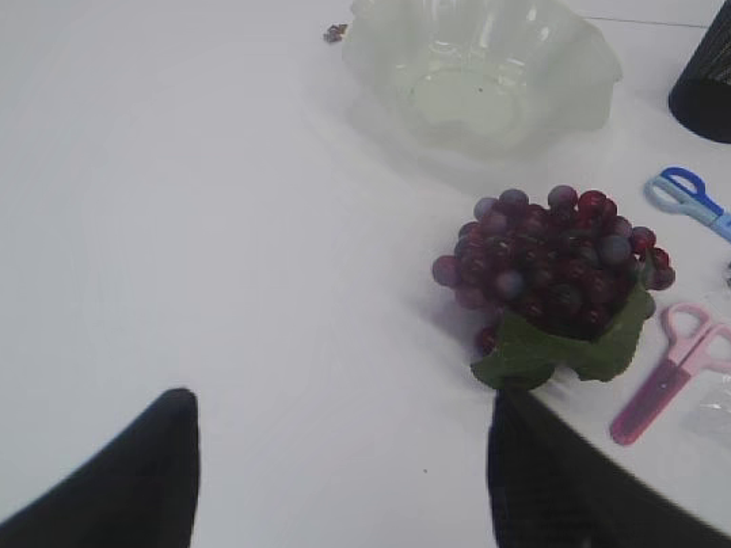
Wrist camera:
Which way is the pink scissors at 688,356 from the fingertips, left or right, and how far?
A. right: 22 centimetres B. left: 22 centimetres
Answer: A.
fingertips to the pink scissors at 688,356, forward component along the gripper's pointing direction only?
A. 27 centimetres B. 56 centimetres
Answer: A.
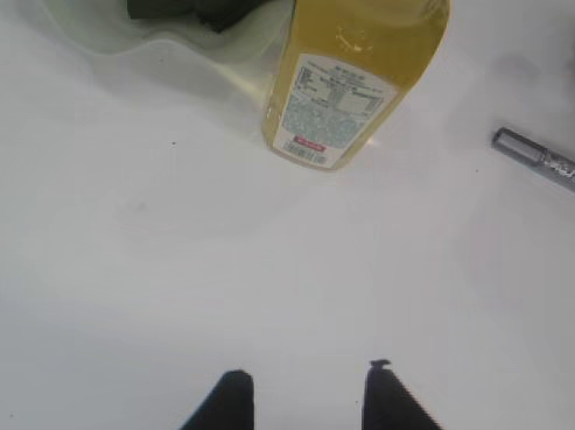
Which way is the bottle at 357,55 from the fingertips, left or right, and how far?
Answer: Right: 2 centimetres.
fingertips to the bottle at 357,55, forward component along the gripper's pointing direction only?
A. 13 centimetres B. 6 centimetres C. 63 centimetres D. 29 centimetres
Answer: A.
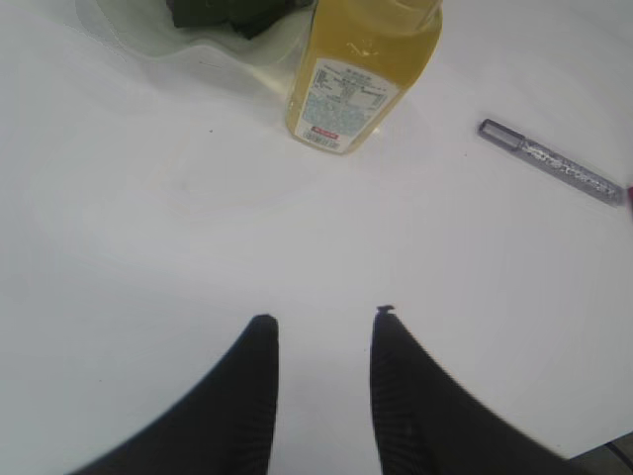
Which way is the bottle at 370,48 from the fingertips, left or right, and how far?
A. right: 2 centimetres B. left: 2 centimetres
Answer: A.
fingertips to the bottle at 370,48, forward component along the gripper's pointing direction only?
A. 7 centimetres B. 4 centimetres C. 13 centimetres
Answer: C.
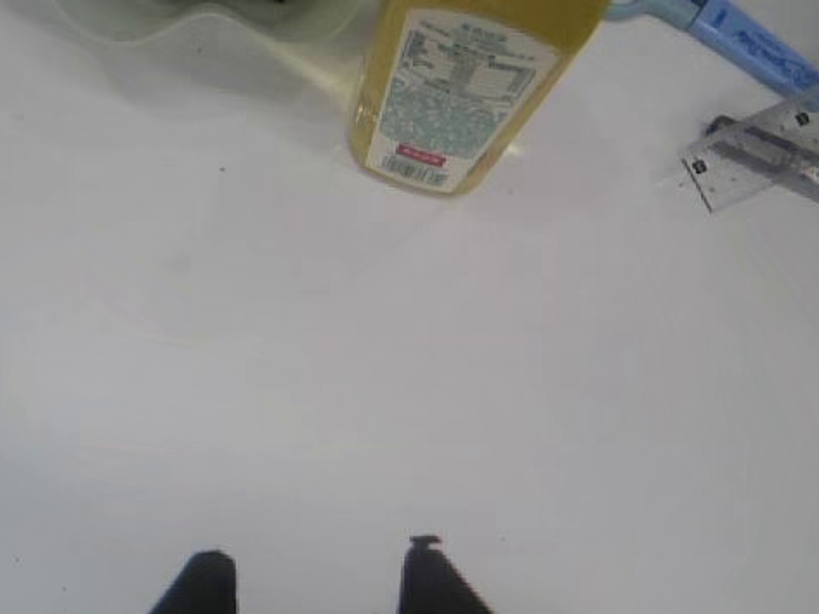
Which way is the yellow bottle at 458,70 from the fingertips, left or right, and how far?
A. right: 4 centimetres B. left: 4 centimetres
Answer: A.
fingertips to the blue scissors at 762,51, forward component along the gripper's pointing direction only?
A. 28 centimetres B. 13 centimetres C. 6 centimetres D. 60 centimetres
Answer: A.
